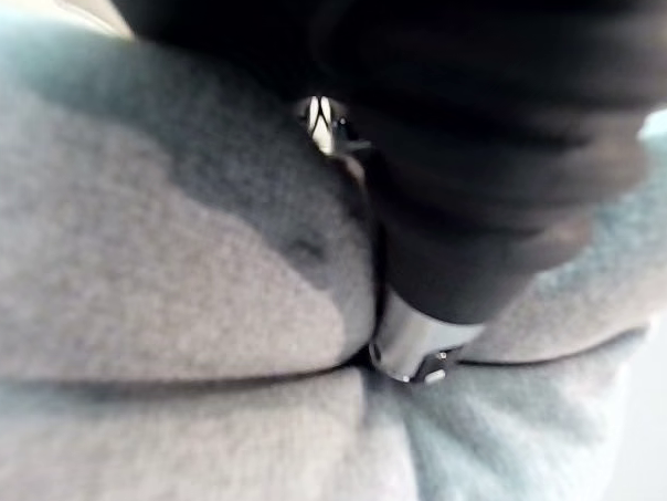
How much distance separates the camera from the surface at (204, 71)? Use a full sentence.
Measured from the camera, the surface at (204, 71) is 0.063 m away.

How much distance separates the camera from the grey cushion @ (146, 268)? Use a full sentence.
Measured from the camera, the grey cushion @ (146, 268) is 0.059 m away.

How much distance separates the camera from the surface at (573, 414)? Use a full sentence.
Measured from the camera, the surface at (573, 414) is 0.083 m away.

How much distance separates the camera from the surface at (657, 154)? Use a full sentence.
Measured from the camera, the surface at (657, 154) is 0.063 m away.

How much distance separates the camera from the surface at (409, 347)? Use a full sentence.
Measured from the camera, the surface at (409, 347) is 0.077 m away.

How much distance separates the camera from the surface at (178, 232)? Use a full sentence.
Measured from the camera, the surface at (178, 232) is 0.061 m away.

